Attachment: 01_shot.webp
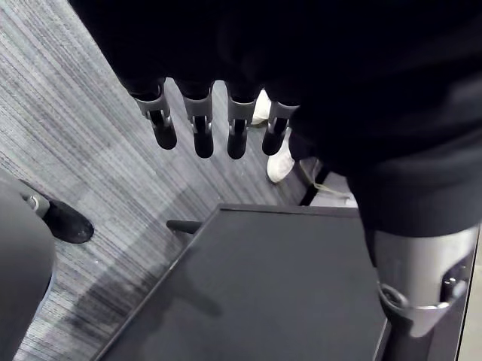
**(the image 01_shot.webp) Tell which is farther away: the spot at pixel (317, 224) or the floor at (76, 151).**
the floor at (76, 151)

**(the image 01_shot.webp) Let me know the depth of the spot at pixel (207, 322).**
about 26.7 centimeters

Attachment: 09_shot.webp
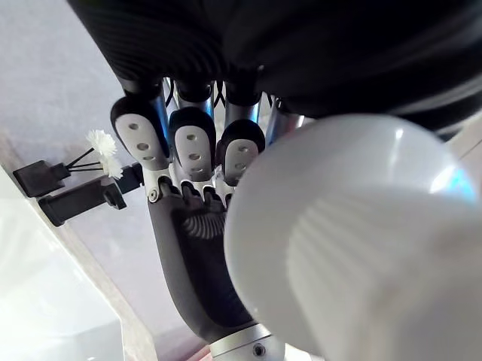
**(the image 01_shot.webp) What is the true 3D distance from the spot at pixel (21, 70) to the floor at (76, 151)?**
about 18.5 centimeters

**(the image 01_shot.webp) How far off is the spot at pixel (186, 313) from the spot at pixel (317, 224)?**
about 20.7 centimeters

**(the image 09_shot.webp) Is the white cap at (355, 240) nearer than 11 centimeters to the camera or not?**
yep

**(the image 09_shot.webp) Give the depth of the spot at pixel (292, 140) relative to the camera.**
about 6.4 centimeters

